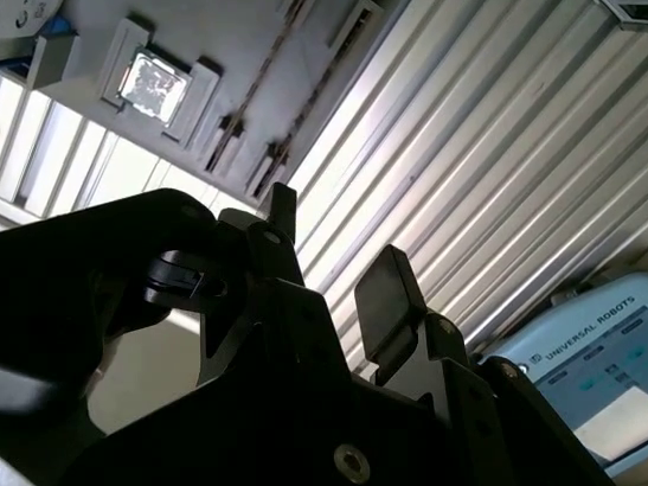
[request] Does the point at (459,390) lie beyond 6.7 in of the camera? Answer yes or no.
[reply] no
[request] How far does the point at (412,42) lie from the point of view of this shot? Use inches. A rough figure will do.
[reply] 12 in
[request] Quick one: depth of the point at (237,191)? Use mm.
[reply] 340 mm
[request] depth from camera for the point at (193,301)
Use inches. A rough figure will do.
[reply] 4 in
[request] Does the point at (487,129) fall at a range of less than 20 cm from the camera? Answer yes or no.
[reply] no
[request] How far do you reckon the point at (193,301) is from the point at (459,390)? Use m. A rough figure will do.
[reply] 0.06 m
